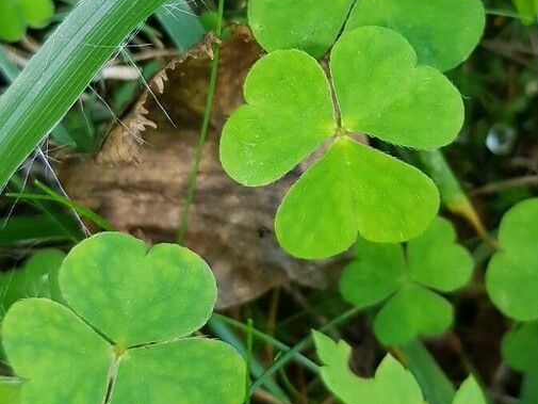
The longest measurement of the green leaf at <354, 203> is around 18 millimeters.
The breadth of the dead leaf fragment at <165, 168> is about 28 millimeters.
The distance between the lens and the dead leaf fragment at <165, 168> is 139 millimeters.
